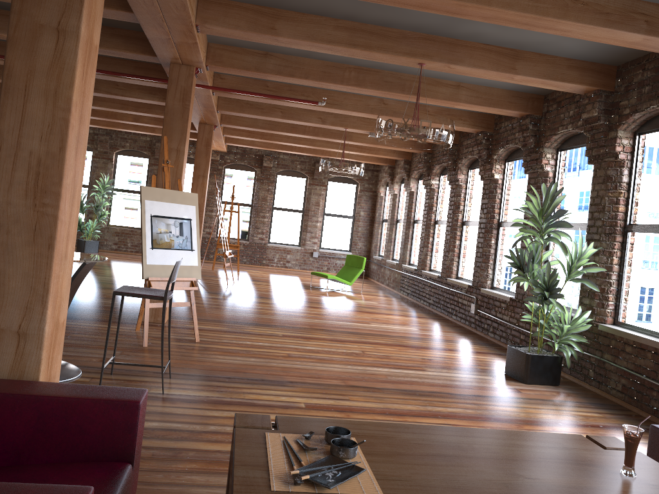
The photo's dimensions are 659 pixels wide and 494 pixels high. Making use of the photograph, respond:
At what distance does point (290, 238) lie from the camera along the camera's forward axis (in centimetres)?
1639

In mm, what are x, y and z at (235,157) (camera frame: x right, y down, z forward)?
(-2616, -1754, 15926)

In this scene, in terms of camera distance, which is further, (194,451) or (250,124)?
(250,124)

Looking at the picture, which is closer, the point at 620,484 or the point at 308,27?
the point at 620,484

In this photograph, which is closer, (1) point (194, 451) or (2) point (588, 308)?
(1) point (194, 451)

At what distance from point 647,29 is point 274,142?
9.30 meters

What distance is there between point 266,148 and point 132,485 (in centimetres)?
1238

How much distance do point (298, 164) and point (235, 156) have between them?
5.90 feet

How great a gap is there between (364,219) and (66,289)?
1409cm

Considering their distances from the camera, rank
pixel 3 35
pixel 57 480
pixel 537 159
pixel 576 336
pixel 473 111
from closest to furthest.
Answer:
pixel 57 480
pixel 576 336
pixel 3 35
pixel 537 159
pixel 473 111

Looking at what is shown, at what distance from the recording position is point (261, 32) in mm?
5447

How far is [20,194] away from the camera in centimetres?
239

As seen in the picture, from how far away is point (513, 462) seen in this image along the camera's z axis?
218 cm

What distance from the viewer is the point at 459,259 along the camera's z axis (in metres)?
10.2

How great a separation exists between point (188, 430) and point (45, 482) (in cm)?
161

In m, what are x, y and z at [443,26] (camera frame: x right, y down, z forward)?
(1.09, -1.85, 5.43)

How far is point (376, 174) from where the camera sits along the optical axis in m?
16.5

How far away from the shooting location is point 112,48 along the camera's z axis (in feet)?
21.8

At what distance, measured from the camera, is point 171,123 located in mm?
6749

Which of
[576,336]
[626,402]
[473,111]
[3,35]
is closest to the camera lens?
[626,402]

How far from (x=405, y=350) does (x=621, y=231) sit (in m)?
2.71

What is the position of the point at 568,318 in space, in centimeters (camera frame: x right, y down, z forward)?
(245, 100, 584)

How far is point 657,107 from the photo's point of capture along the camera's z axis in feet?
17.6
